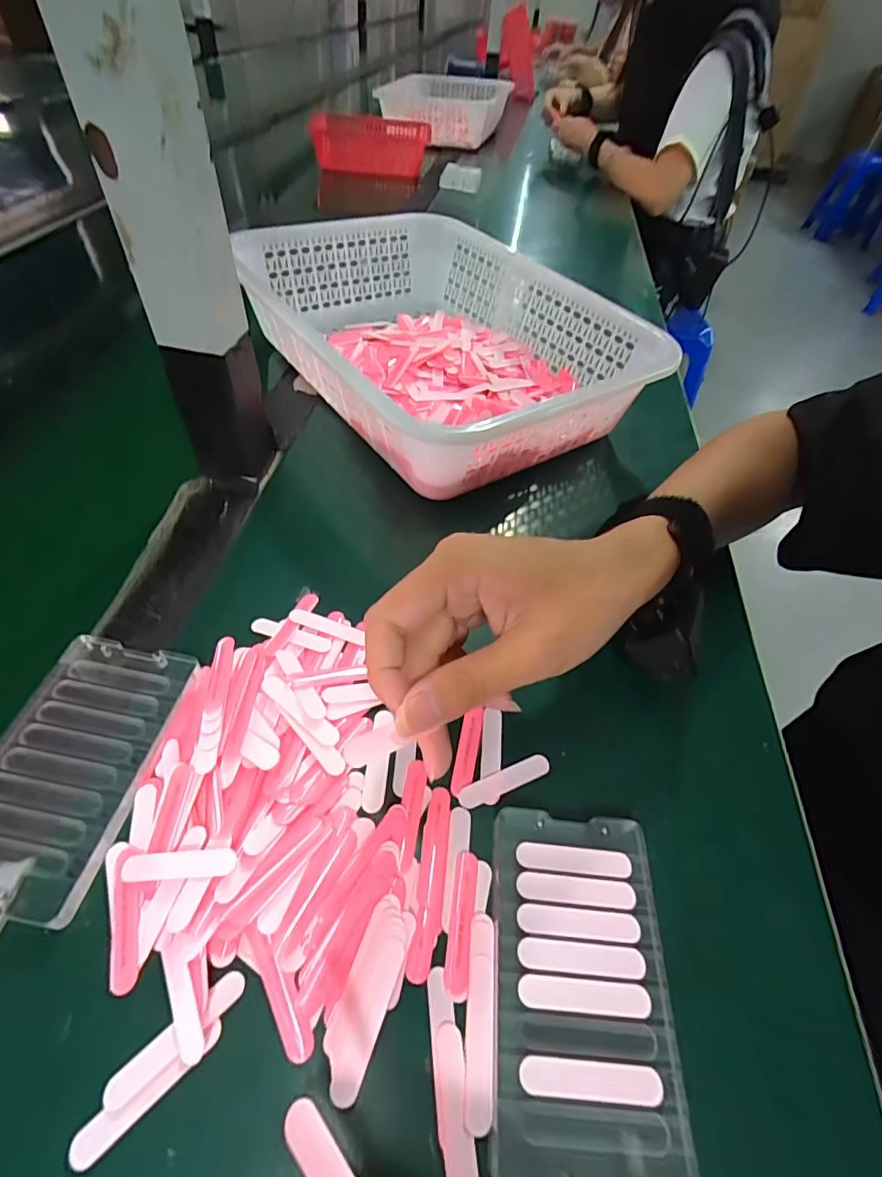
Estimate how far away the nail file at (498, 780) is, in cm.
25.9
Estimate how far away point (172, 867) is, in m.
0.21
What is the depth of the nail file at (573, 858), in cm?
23.0
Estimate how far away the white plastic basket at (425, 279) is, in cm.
46.4
